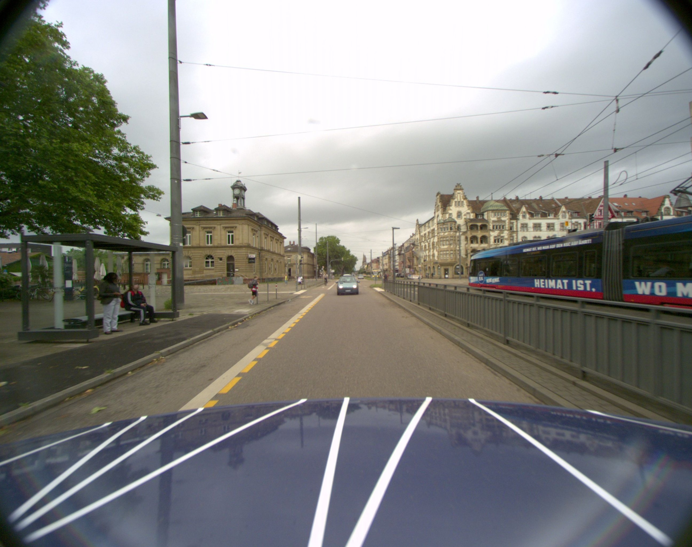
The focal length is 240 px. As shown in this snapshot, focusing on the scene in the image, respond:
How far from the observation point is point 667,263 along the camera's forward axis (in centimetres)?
984

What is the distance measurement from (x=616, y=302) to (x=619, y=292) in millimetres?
448

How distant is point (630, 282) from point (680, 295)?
4.84ft

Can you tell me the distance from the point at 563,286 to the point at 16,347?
64.1ft

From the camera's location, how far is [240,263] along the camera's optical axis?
37124 millimetres

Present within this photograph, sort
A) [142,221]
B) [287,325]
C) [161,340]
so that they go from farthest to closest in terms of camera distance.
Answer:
[142,221], [287,325], [161,340]

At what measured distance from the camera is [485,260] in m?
19.3

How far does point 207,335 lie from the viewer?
6.90 m

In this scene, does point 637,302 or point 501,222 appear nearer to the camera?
point 637,302

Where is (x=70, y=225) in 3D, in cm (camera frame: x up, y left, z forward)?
(463, 2522, 2210)

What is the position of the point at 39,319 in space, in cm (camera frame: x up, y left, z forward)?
(-159, 1147, 906)

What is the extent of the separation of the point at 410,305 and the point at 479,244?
61200 mm

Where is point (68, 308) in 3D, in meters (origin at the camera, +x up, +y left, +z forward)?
(-1.60, 13.98, 12.20)

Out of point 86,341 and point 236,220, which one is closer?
point 86,341

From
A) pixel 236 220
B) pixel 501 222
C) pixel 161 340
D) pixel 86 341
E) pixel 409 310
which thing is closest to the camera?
pixel 86 341

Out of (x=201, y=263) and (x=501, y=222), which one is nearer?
(x=201, y=263)

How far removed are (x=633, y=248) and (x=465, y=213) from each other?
61.6 metres

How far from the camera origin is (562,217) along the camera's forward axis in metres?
64.9

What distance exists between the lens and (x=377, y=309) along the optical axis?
37.0 ft

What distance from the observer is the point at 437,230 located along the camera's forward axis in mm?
70966

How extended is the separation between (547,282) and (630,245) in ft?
13.5

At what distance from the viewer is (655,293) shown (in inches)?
331

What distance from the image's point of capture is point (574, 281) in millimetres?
11553
